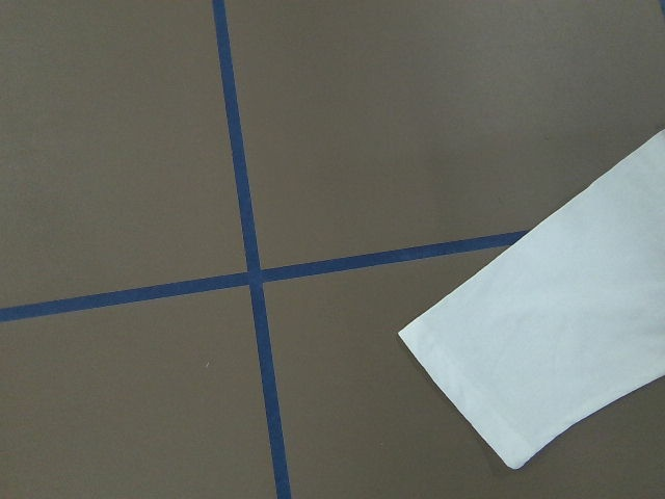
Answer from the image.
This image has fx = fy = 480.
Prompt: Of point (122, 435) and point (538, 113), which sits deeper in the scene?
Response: Point (538, 113)

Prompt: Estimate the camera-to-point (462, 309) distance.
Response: 37.8 centimetres

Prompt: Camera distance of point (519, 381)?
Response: 37.1 centimetres

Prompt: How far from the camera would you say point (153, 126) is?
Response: 38.6 centimetres

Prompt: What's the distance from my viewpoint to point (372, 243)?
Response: 38.2 centimetres

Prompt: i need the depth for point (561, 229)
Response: 39.4 centimetres

